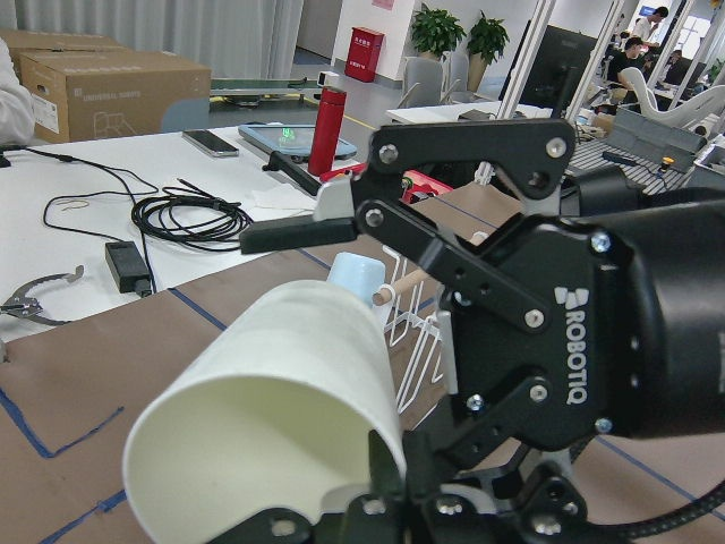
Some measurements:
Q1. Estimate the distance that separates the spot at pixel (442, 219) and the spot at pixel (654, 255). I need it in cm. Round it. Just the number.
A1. 99

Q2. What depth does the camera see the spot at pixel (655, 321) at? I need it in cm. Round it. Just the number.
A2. 14

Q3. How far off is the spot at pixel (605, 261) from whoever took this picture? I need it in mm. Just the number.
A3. 158

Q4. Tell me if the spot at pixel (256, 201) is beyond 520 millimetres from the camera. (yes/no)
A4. Yes

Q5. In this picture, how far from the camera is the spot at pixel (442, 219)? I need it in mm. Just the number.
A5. 1129

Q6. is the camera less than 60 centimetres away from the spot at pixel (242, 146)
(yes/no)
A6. No

